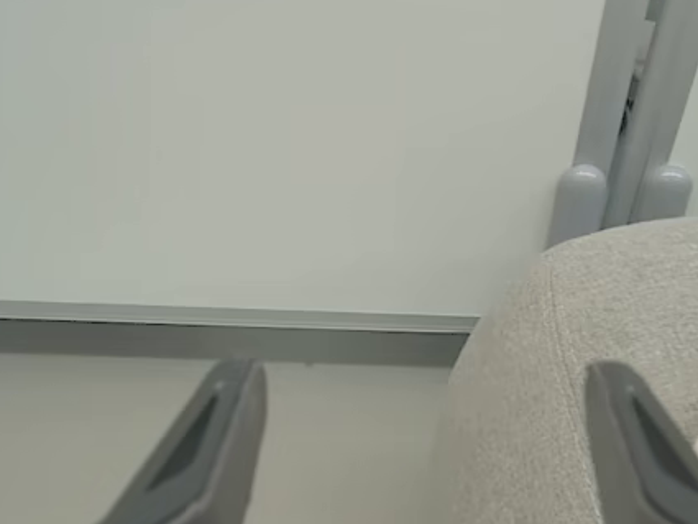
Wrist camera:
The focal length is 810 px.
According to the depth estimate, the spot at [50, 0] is 586 mm from the camera.
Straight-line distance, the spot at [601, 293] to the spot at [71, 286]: 522 mm.
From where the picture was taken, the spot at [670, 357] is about 292 mm away.
